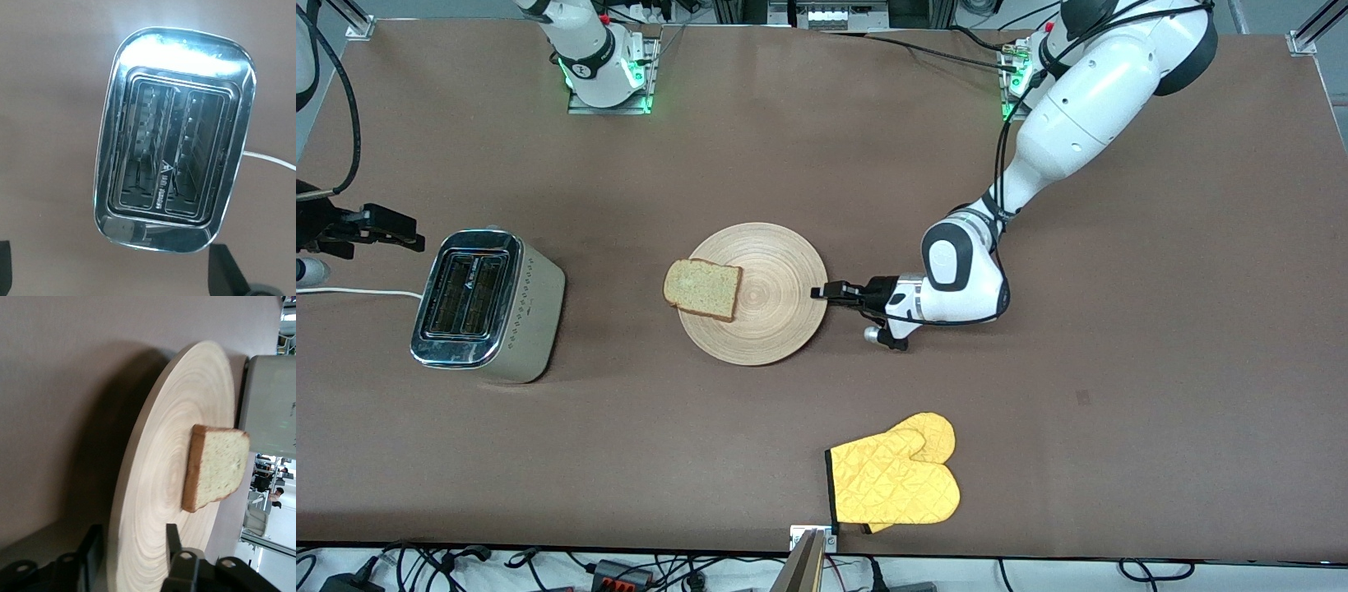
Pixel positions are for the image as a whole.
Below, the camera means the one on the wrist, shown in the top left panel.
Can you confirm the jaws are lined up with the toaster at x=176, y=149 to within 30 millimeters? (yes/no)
no

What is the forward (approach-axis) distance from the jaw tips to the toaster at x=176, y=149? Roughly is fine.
20 centimeters.

